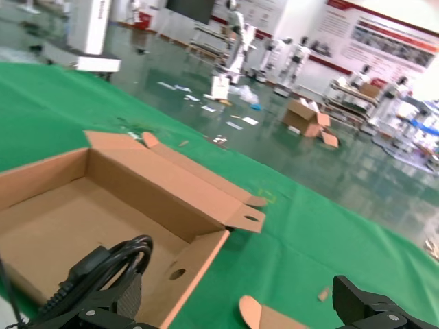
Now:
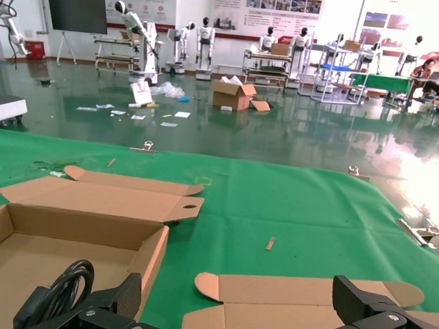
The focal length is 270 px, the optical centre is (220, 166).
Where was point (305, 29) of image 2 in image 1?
[404, 78]
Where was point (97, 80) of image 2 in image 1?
[184, 63]
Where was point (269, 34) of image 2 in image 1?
[363, 72]
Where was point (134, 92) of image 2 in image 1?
[214, 84]
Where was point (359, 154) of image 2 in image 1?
[416, 226]
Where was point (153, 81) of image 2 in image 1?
[233, 81]
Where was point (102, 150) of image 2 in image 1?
[178, 128]
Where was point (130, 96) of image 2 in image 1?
[207, 87]
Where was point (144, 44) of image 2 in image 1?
[238, 44]
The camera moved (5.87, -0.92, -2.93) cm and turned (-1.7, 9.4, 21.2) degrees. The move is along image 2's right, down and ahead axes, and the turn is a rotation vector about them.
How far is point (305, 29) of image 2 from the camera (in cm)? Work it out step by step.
Same point in image 1: (404, 78)
Lens distortion: small
Without the rotation = (404, 78) rotated by (1.7, -9.4, -21.2) degrees = (307, 28)
Parallax in x = 307 - 305 = 2 px, too small to triangulate
Depth: about 545.0 cm
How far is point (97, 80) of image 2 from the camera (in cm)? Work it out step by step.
Same point in image 1: (184, 63)
Lens distortion: small
Without the rotation = (184, 63) rotated by (1.7, -9.4, -21.2) degrees = (99, 78)
Parallax in x = 99 - 97 = 2 px, too small to triangulate
Depth: about 505.8 cm
